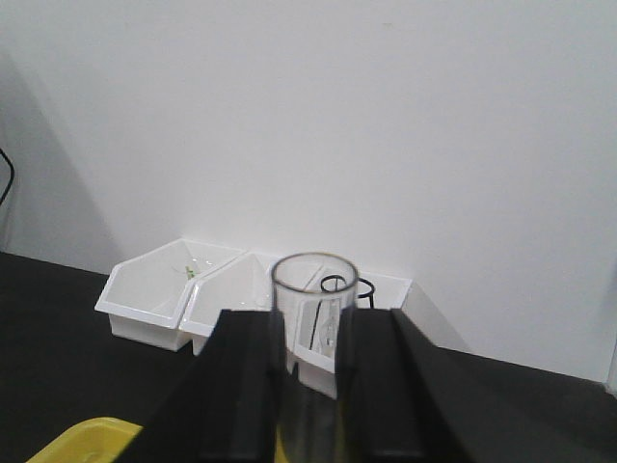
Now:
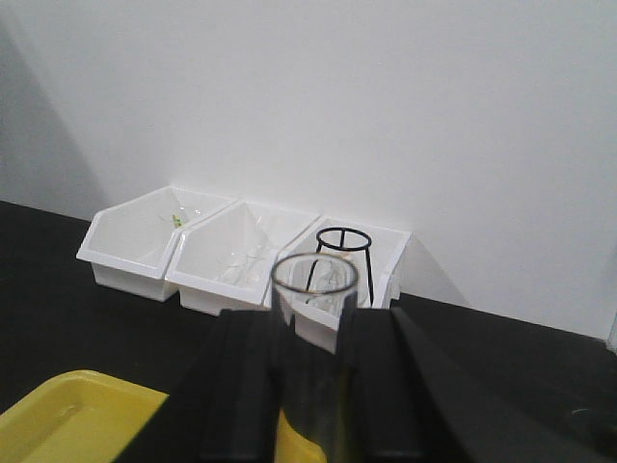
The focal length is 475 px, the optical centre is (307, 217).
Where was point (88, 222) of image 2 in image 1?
[104, 275]
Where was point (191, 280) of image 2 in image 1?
[204, 329]
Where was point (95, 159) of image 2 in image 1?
[112, 215]
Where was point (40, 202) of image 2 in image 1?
[58, 256]
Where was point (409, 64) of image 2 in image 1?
[403, 124]
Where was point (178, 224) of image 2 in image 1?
[191, 275]
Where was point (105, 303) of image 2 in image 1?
[121, 353]
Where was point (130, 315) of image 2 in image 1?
[145, 365]
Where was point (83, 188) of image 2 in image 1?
[99, 242]
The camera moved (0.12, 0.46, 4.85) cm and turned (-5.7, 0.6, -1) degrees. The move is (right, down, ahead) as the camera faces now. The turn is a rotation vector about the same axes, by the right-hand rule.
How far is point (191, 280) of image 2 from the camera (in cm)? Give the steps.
In image 1: (204, 329)
Lens distortion: small
With the camera's turn undone = (204, 329) rotated by (5.7, -0.6, 1) degrees = (199, 278)
Disparity in x = 199 - 191 = 8 px, too small to triangulate
Estimated depth ≈ 68.2 cm
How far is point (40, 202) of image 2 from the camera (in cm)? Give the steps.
In image 1: (58, 256)
Lens distortion: small
With the camera's turn undone = (58, 256) rotated by (5.7, -0.6, 1) degrees = (52, 204)
Disparity in x = 52 - 40 = 12 px
Pixels from centre = 52 - 307 = -255 px
Depth = (focal length · move right - pixels from centre · move ahead) / disparity = (475 · 0.12 - (-255) · 4.85) / 12 = (57 - (-1236.75)) / 12 = 1293.75 / 12 = 107.8 cm
